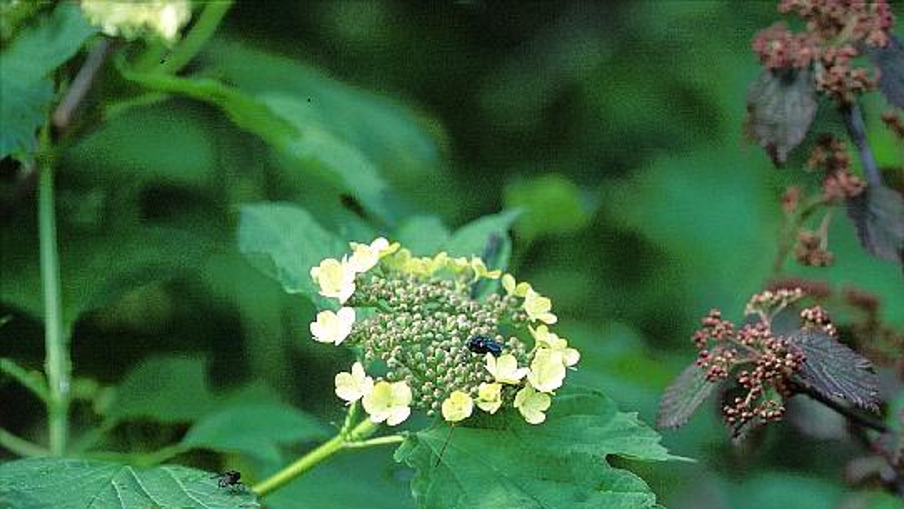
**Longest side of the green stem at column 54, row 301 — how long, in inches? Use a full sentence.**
Judging from the image, the green stem at column 54, row 301 is about 4.4 in long.

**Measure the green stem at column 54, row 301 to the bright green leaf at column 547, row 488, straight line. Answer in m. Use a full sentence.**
As the crow flies, the green stem at column 54, row 301 to the bright green leaf at column 547, row 488 is 0.215 m.

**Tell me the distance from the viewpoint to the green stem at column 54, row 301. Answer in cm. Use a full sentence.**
The camera is separated from the green stem at column 54, row 301 by 67.9 cm.

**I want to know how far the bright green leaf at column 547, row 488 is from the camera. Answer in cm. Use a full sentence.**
Along the camera's viewing axis, the bright green leaf at column 547, row 488 is 56.2 cm out.

